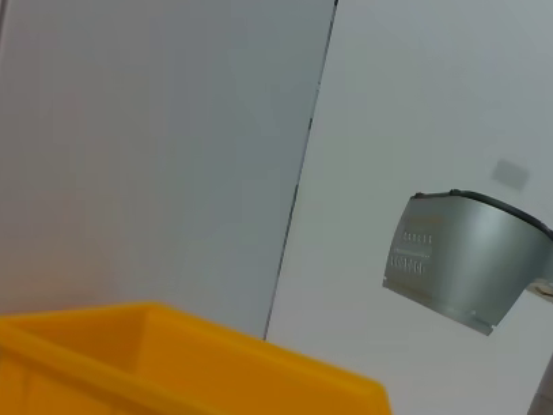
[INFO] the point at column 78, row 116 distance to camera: 0.507 m
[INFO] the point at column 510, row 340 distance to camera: 0.737 m
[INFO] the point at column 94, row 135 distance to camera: 0.525 m
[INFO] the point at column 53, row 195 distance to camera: 0.504 m
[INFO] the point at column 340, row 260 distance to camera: 0.800 m
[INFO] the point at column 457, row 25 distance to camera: 0.750 m
